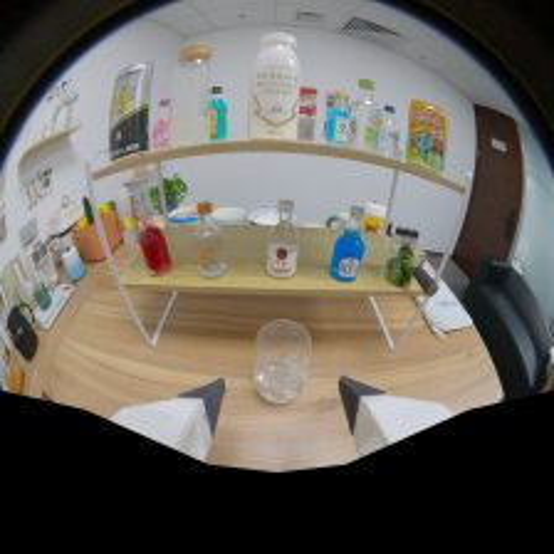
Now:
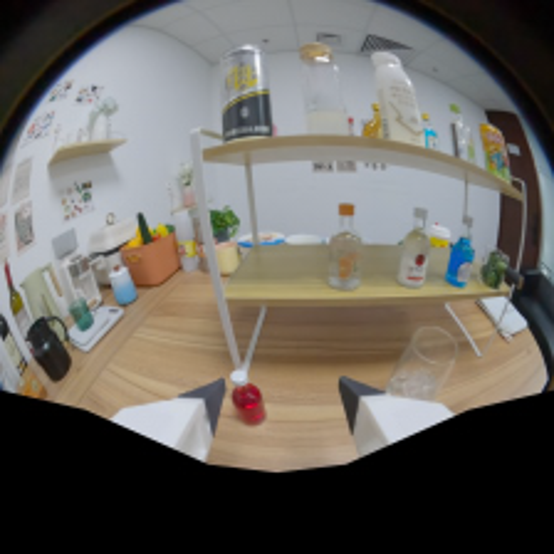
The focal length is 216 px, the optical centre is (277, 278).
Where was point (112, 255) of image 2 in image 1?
[65, 236]
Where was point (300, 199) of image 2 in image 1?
[253, 165]
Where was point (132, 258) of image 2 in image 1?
[80, 237]
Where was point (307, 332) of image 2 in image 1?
[213, 306]
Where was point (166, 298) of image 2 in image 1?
[107, 272]
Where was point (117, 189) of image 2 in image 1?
[73, 169]
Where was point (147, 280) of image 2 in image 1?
[93, 256]
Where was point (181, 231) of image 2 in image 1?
[122, 207]
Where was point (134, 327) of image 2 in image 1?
[81, 302]
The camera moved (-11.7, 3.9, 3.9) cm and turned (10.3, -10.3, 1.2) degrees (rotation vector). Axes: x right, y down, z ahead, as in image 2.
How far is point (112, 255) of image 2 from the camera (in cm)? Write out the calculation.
Same point in image 1: (65, 236)
Lens distortion: too large to triangulate
Depth ≈ 58.5 cm
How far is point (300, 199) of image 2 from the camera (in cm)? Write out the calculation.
Same point in image 1: (253, 165)
Lens distortion: too large to triangulate
Depth ≈ 191.8 cm
